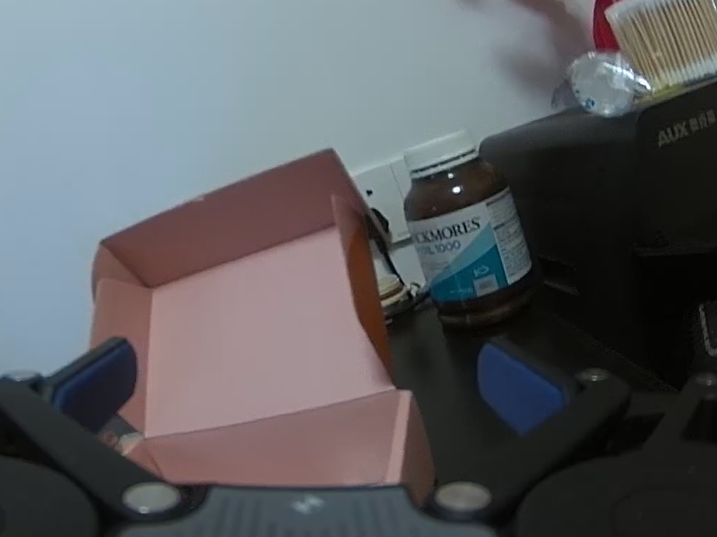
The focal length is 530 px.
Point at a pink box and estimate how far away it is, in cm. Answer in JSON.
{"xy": [243, 296], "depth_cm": 32.7}
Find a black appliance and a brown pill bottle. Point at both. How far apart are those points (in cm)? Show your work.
Black appliance: at (686, 225), depth: about 28.2 cm
Brown pill bottle: at (464, 225), depth: about 41.4 cm
Gap in the image plane: about 12.3 cm
Depth gap = 41.4 - 28.2 = 13.2 cm
Straight-line distance = sqrt(gap in the image plane^2 + depth gap^2) = sqrt(12.3^2 + 13.2^2) = 18.0 cm
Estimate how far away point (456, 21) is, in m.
0.595
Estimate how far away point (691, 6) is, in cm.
30.1
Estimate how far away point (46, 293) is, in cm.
62.9
